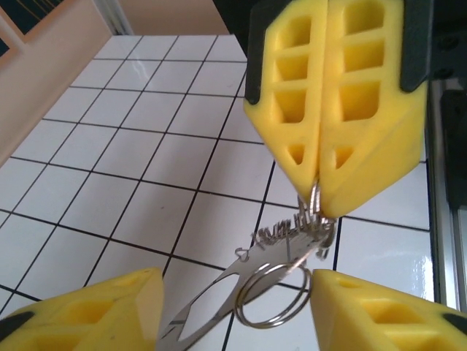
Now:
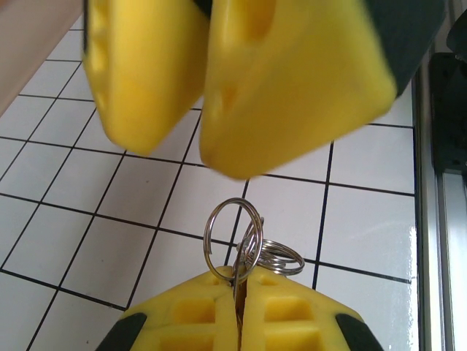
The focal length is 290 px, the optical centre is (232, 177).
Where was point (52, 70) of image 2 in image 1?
[74, 97]
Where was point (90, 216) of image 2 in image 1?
[106, 240]
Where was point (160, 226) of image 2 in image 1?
[174, 253]
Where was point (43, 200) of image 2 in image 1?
[60, 222]
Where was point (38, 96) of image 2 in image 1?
[60, 120]
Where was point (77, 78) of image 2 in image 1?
[98, 105]
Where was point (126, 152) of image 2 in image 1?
[144, 178]
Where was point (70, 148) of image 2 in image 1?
[88, 172]
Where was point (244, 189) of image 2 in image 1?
[258, 218]
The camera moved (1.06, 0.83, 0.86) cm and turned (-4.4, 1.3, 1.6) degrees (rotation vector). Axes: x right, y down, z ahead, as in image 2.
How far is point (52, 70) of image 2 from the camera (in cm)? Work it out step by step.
In image 1: (74, 97)
Lens distortion: small
Without the rotation = (74, 97) rotated by (4.4, -1.3, -1.6) degrees = (59, 76)
Parallax in x = 59 - 52 = 7 px, too small to triangulate
Depth by eye: about 58.7 cm
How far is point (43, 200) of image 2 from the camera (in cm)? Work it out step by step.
In image 1: (60, 222)
Lens distortion: small
Without the rotation = (60, 222) rotated by (4.4, -1.3, -1.6) degrees = (54, 205)
Parallax in x = 54 - 43 = 11 px
Pixels from centre = 54 - 232 = -178 px
Depth = (focal length * move right - pixels from centre * move ahead) / parallax = (290 * 1.06 - (-178) * 0.86) / 11 = (307.4 - (-153.08)) / 11 = 460.48 / 11 = 41.9 cm
